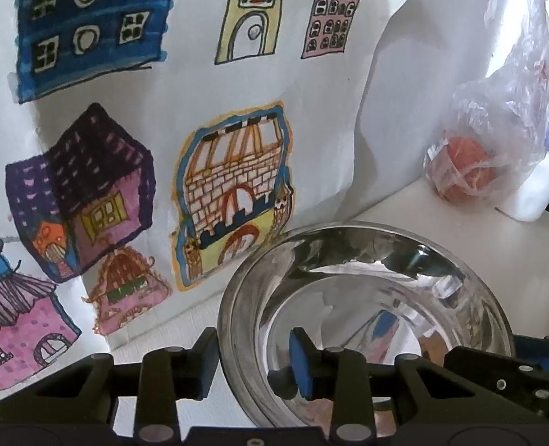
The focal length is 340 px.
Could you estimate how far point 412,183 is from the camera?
348 mm

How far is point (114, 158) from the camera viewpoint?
11.6cm

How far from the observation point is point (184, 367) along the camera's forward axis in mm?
92

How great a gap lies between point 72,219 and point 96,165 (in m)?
0.023

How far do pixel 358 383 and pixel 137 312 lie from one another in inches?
5.22

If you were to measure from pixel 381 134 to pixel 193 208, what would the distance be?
0.556 feet

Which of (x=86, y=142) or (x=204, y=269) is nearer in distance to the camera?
(x=86, y=142)

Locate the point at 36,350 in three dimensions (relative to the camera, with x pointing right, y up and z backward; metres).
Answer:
(-0.122, -0.063, -0.132)

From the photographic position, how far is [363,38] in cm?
17.2

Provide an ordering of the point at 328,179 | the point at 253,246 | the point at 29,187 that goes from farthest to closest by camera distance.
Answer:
the point at 328,179, the point at 253,246, the point at 29,187

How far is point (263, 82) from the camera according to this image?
146 mm

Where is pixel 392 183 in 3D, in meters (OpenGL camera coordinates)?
(0.117, 0.041, -0.319)

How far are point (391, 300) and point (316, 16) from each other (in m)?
0.165

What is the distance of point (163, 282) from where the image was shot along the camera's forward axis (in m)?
0.170

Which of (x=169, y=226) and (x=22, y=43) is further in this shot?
(x=169, y=226)

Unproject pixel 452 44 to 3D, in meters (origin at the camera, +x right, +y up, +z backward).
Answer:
(0.169, 0.172, -0.253)

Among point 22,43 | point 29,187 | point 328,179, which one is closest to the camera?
point 22,43

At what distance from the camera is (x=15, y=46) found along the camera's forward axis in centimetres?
6.5

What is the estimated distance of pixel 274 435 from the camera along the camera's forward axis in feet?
0.179

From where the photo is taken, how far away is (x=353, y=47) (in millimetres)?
172

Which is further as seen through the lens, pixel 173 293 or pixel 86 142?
pixel 173 293

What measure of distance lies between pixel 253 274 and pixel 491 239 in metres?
0.267

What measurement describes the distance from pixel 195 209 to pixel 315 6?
117 millimetres
